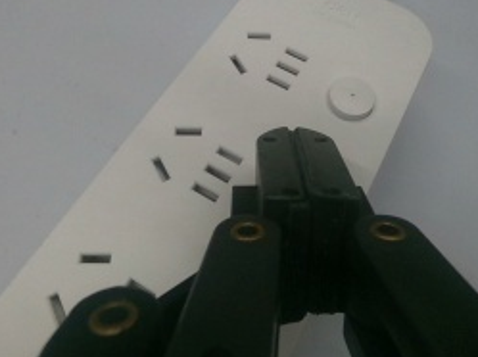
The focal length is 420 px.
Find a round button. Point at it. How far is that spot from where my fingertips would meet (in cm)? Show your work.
Where the fingertips would meet: at (278, 162), depth ~ 11.2 cm
Round button: at (352, 96), depth ~ 13.0 cm
Forward = object depth - fingertip depth = 13.0 - 11.2 = 1.8 cm
Right of the fingertips ~ 2.4 cm
Down from the fingertips ~ -1.9 cm
Distance = sqrt(forward**2 + right**2 + down**2) = sqrt(1.8**2 + 2.4**2 + (-1.9)**2) = 3.6 cm
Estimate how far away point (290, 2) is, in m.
0.15
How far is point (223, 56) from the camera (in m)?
0.14
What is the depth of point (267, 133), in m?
0.11
